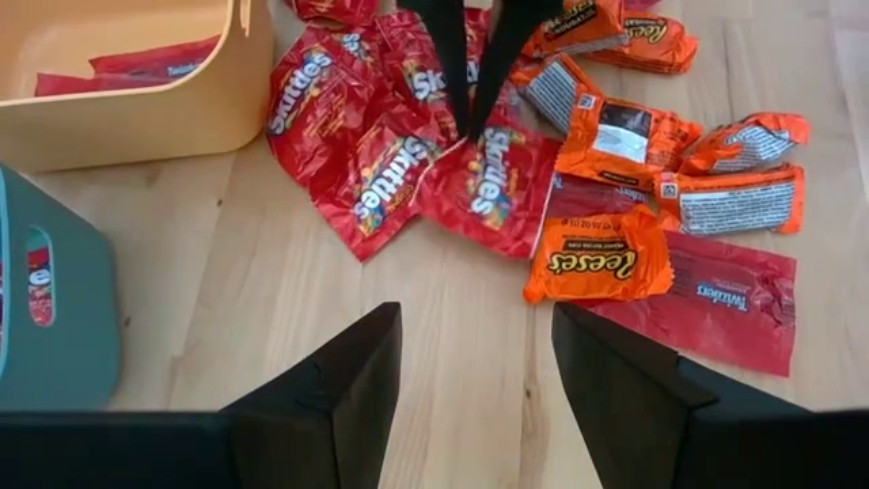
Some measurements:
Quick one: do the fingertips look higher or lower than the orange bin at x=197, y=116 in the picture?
Lower
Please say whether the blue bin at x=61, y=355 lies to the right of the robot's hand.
No
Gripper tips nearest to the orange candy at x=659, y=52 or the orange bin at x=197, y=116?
The orange bin
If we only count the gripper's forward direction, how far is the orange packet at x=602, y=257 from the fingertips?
Roughly 11.7 centimetres
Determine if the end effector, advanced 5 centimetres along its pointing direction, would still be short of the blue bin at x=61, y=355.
Yes
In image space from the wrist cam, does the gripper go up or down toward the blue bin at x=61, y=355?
Down
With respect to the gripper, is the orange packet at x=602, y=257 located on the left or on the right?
Right
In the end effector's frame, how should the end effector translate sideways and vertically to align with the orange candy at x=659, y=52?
Right by 12.6 centimetres, then up by 7.8 centimetres
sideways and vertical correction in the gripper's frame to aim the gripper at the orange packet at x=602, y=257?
Right by 7.4 centimetres, then down by 2.7 centimetres
